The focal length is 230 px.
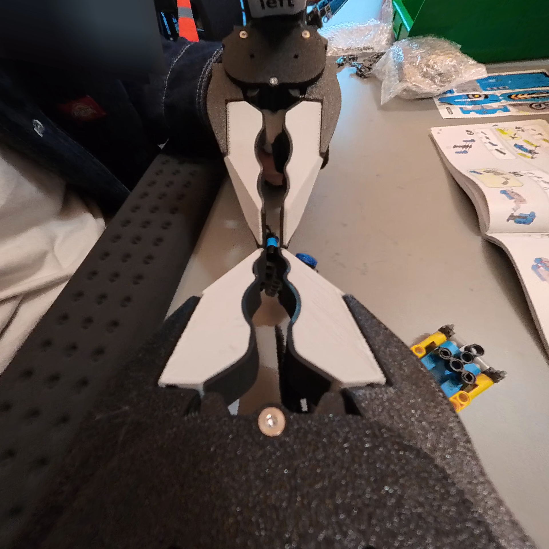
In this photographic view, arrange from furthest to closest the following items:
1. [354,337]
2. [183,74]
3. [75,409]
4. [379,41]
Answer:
1. [379,41]
2. [183,74]
3. [75,409]
4. [354,337]

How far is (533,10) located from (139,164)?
1.958ft

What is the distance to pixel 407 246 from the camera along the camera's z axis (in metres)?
0.21

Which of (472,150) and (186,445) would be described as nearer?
(186,445)

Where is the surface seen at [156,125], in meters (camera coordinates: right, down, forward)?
(-0.146, -0.185, 0.285)

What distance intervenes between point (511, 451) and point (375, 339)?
0.14 meters

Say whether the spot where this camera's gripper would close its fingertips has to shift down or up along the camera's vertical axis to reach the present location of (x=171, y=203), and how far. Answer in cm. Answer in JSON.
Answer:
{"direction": "up", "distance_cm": 6.2}

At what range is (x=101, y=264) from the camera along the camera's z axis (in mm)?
214

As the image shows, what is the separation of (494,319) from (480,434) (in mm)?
82

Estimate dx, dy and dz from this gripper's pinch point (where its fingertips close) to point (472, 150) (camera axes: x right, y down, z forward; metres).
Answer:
(0.231, -0.129, 0.116)

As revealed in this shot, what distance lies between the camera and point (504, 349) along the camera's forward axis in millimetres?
161

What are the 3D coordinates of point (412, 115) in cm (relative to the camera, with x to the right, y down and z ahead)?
(19.8, -22.7, 32.9)

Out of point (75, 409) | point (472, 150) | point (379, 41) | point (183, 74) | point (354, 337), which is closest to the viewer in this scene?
point (354, 337)

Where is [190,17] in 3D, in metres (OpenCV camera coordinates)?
(-0.681, -2.080, 1.863)

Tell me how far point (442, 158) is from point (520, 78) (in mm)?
244

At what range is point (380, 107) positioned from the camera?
0.35m

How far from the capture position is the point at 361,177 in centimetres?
27.1

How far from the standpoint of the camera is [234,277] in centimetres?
10.6

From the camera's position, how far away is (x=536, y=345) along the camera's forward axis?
0.16m

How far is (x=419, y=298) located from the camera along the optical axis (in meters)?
0.19

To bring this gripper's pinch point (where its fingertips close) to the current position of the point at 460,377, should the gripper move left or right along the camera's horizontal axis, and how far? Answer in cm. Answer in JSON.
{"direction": "right", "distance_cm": 11.5}

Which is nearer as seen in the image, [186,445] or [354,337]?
[186,445]

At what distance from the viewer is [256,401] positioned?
16.0cm

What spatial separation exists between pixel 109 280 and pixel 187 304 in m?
0.16

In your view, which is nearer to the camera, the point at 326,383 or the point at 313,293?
the point at 326,383

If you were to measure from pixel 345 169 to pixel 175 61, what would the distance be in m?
0.22

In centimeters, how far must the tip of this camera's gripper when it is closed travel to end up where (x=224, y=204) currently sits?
15.0
